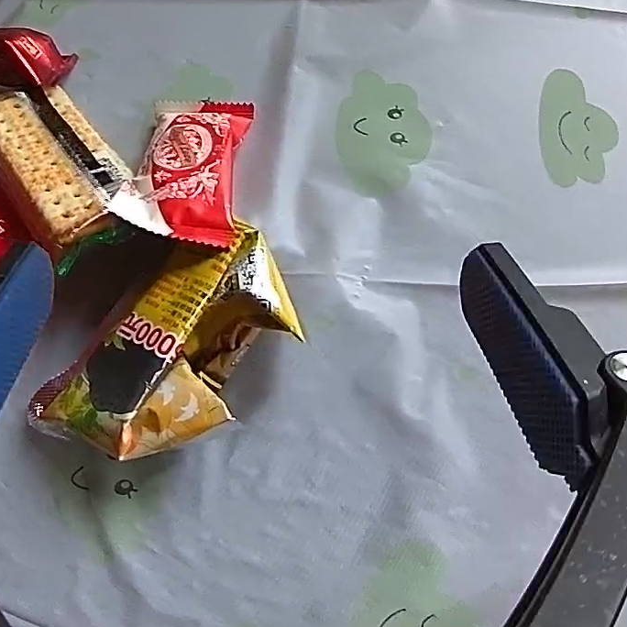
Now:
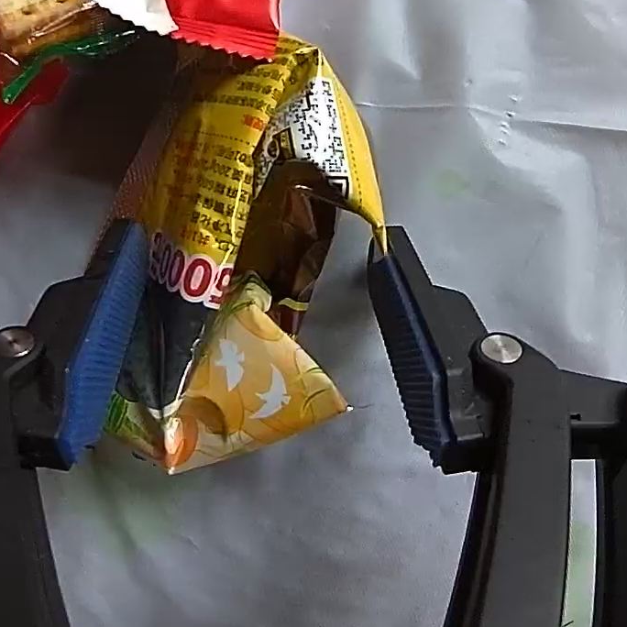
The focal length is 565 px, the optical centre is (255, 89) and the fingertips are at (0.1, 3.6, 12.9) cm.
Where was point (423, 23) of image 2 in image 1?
[309, 220]
